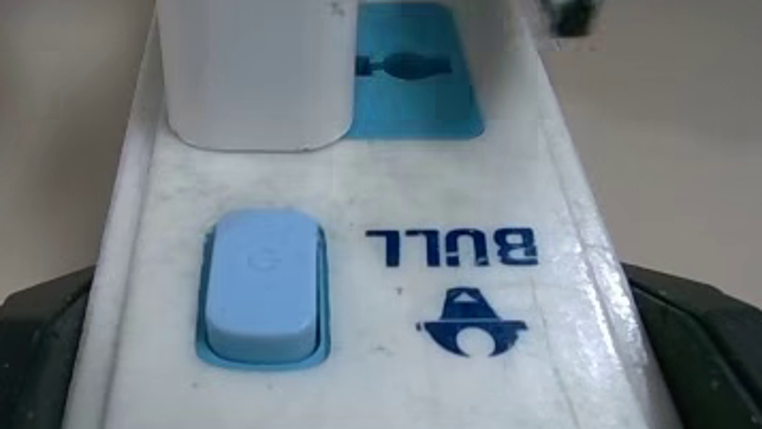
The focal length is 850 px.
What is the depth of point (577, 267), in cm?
8.8
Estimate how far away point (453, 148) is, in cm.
10.2
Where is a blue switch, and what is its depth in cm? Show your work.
Location: (261, 319)
Endpoints: (203, 289), (325, 289)
Span in the image = 325 − 203 = 122 px
Physical span ≈ 1.2 cm
Distance from the camera = focal length × physical span ÷ span in the image = 850 × 1.2 ÷ 122 = 8.4 cm
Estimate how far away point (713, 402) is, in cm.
7.1
